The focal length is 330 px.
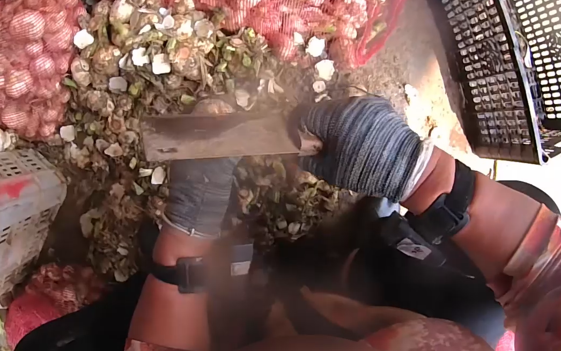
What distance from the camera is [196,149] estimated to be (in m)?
0.25

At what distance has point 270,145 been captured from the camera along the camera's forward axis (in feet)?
0.92

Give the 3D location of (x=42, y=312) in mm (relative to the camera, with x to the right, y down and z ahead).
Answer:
(-488, 281, 504)

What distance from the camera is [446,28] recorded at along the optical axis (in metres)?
0.62

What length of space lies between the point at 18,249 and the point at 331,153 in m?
0.68

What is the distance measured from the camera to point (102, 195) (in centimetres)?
62.6

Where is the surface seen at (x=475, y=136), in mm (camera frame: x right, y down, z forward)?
(445, -91, 654)

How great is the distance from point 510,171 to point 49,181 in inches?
42.66

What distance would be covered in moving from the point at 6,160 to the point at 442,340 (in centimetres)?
75.0

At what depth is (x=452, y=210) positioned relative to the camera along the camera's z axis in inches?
9.89

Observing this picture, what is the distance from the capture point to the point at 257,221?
2.026 ft

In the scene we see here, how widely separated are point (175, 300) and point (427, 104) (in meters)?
0.62

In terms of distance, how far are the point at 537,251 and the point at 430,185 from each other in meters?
0.12

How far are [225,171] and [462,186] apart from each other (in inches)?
8.33

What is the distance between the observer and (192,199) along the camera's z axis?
11.56 inches

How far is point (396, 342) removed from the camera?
22.6cm

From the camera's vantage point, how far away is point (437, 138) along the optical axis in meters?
0.67

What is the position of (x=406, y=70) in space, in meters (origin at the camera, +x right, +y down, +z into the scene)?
(0.272, -0.227, 0.652)
